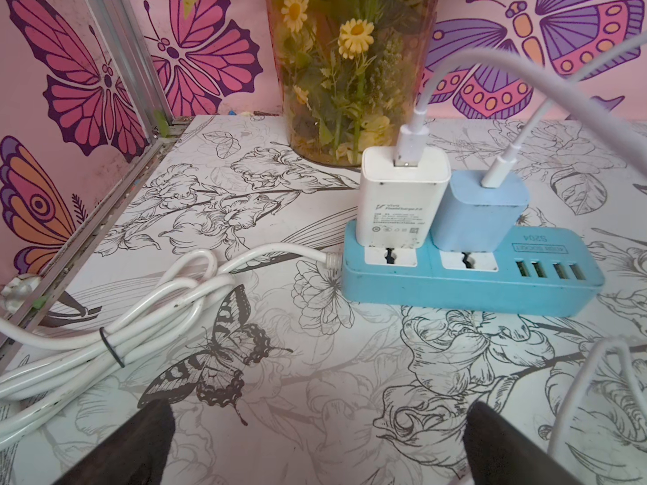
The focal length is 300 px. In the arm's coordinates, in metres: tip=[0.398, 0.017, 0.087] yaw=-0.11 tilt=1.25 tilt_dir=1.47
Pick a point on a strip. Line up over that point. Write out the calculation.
Strip: pixel (461, 282)
Spot straight below the gripper: (324, 470)
Gap right in the picture ≈ 0.088 m
Gap up in the picture ≈ 0.087 m
Picture right, in the arm's axes = (cos(yaw), sin(yaw)) = (cos(-0.11), sin(-0.11)) = (0.994, -0.110)
Picture up, in the arm's axes = (-sin(yaw), cos(yaw)) = (0.110, 0.994)
Move = gap right × picture right + gap up × picture up = 0.088 × (0.994, -0.110) + 0.087 × (0.110, 0.994) = (0.097, 0.077) m
Target = tip + move = (0.398, 0.017) + (0.097, 0.077) = (0.495, 0.094) m
Distance to move = √(0.097² + 0.077²) = 0.124 m
Lined up to begin with (within 0.02 m)? 0.124 ≥ 0.02, so no
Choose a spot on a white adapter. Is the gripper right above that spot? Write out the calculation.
White adapter: pixel (395, 204)
Spot straight below the gripper: (324, 470)
Gap right in the picture ≈ 0.044 m
Gap up in the picture ≈ 0.108 m
Picture right, in the arm's axes = (cos(yaw), sin(yaw)) = (cos(-0.11), sin(-0.11)) = (0.994, -0.110)
Picture up, in the arm's axes = (-sin(yaw), cos(yaw)) = (0.110, 0.994)
Move = gap right × picture right + gap up × picture up = 0.044 × (0.994, -0.110) + 0.108 × (0.110, 0.994) = (0.056, 0.103) m
Target = tip + move = (0.398, 0.017) + (0.056, 0.103) = (0.454, 0.120) m
Distance to move = √(0.056² + 0.103²) = 0.117 m
Lined up (within 0.02 m)? 0.117 ≥ 0.02, so no
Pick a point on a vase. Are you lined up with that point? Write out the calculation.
Vase: pixel (349, 79)
Spot straight below the gripper: (324, 470)
Gap right in the picture ≈ 0.026 m
Gap up in the picture ≈ 0.243 m
Picture right, in the arm's axes = (cos(yaw), sin(yaw)) = (cos(-0.11), sin(-0.11)) = (0.994, -0.110)
Picture up, in the arm's axes = (-sin(yaw), cos(yaw)) = (0.110, 0.994)
Move = gap right × picture right + gap up × picture up = 0.026 × (0.994, -0.110) + 0.243 × (0.110, 0.994) = (0.053, 0.239) m
Target = tip + move = (0.398, 0.017) + (0.053, 0.239) = (0.451, 0.256) m
Distance to move = √(0.053² + 0.239²) = 0.245 m
Lined up (within 0.02 m)? 0.245 ≥ 0.02, so no
